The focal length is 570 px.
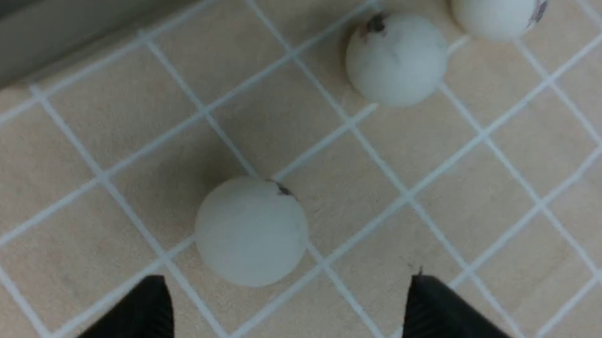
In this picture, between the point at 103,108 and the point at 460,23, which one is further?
the point at 460,23

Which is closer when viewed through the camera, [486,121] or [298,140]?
[298,140]

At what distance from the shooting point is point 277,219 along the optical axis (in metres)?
0.20

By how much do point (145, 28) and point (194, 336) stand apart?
0.12 m

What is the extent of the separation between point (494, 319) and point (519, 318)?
1.2cm

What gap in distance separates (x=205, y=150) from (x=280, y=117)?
3.6cm

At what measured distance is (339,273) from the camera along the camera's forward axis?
0.755ft

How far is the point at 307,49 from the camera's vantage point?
0.26 meters

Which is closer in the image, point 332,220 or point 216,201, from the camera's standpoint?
point 216,201

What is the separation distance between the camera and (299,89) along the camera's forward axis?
248 mm

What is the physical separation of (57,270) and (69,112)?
0.197 feet

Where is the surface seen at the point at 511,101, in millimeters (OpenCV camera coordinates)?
(102, -33, 283)

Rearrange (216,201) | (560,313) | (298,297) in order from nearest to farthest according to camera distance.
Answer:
(216,201), (298,297), (560,313)

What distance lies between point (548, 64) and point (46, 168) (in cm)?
24.4

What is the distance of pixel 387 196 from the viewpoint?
0.25 meters

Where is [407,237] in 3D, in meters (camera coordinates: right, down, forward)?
(0.045, 0.029, 0.244)

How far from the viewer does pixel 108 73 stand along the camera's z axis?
0.22m

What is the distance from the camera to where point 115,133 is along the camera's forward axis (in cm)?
21.8

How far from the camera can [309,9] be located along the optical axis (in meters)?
0.26

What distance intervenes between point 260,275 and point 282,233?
0.02m

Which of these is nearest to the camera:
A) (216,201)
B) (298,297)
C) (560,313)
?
(216,201)

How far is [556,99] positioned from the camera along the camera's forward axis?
0.29 metres

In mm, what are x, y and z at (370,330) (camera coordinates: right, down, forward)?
(28, 65, 228)
